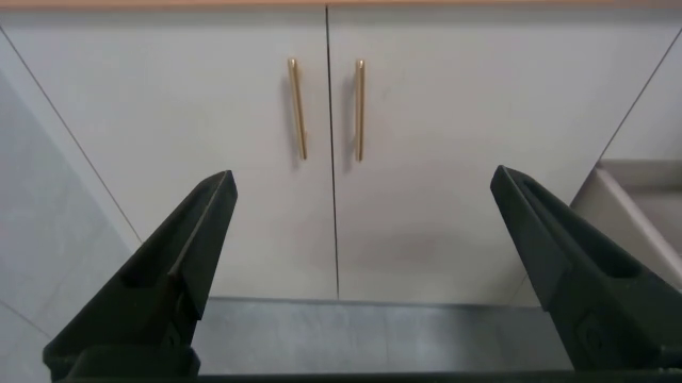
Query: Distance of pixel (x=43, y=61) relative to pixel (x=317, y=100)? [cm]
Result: 32.4
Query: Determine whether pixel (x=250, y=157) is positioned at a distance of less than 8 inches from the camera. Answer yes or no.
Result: No.
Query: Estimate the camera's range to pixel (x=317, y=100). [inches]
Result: 16.5
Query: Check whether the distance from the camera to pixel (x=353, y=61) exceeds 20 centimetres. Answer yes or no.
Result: Yes.
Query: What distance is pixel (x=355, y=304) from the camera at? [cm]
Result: 83.8
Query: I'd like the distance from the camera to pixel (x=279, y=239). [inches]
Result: 23.8
